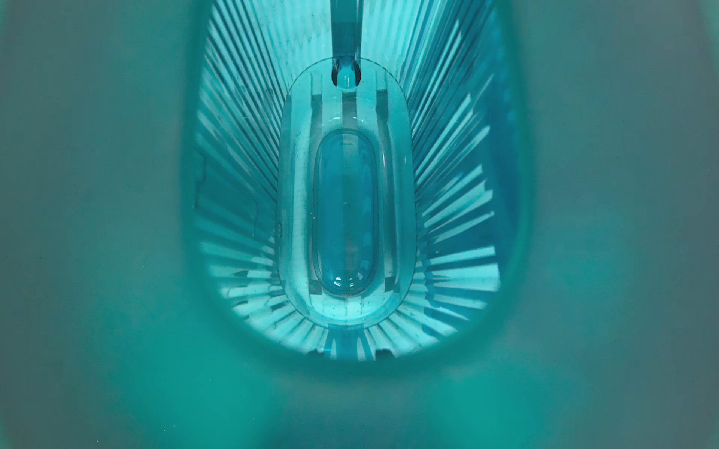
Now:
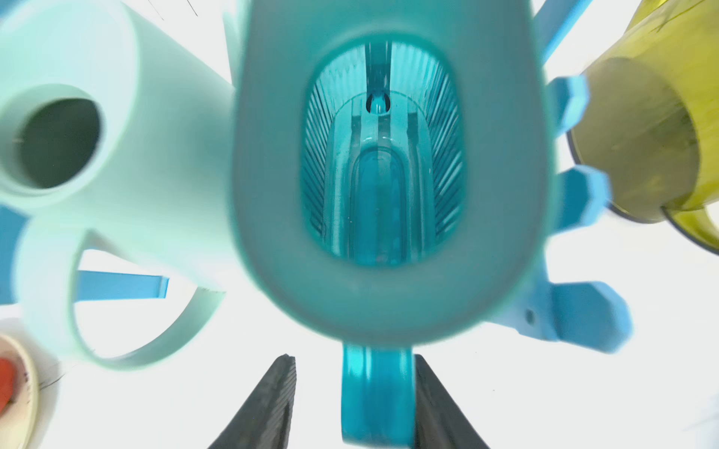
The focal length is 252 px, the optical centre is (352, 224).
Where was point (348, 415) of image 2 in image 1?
out of view
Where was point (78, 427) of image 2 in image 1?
out of view
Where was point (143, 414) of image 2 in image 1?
out of view
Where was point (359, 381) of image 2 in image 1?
out of view
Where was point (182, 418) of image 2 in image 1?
out of view
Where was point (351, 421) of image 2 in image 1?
out of view
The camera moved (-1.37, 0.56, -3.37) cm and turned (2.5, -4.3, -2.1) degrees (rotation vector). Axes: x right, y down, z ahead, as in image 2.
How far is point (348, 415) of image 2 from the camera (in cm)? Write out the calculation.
Match in image 1: out of view, so can't triangulate
Estimated depth ~ 6.7 cm
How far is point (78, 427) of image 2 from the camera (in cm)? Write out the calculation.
Match in image 1: out of view, so can't triangulate
Estimated depth ~ 24.4 cm
